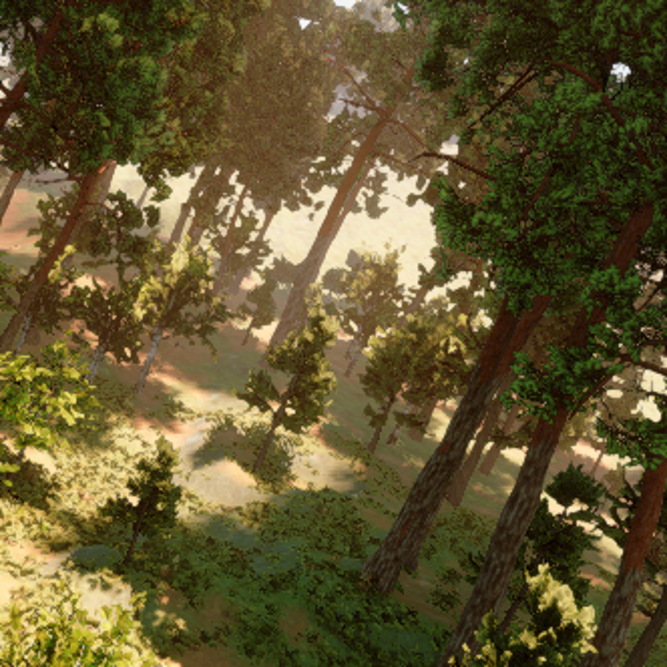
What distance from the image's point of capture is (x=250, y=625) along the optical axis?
17917 millimetres

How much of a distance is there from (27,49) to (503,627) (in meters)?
24.8

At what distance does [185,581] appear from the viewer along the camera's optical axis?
1862 centimetres

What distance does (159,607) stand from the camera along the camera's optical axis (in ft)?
55.5

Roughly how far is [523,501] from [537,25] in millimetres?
12833

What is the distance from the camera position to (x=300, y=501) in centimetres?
2813

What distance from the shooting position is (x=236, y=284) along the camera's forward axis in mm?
65900

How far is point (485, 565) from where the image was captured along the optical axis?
17.6 metres

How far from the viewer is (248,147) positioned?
1959 inches

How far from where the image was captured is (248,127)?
166 ft

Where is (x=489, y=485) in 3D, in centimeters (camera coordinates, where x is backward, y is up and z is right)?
(-4581, -984, 983)

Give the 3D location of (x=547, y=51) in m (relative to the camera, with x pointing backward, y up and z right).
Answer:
(-19.87, 8.55, 6.25)

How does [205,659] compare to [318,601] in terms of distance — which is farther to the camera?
[318,601]

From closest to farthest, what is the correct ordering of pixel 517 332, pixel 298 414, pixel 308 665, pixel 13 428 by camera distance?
pixel 308 665 < pixel 517 332 < pixel 13 428 < pixel 298 414

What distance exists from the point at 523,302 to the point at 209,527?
1501 cm

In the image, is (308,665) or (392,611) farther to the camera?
(392,611)

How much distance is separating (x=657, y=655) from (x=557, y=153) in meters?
21.0

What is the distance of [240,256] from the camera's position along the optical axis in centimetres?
5412

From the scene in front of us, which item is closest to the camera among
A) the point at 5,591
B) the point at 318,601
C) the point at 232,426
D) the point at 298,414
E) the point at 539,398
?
the point at 539,398

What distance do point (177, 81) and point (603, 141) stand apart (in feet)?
88.0

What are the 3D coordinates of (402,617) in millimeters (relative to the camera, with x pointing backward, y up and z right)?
(-20409, -8344, 1834)

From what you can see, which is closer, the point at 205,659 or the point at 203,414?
the point at 205,659

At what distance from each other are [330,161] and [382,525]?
32.0m
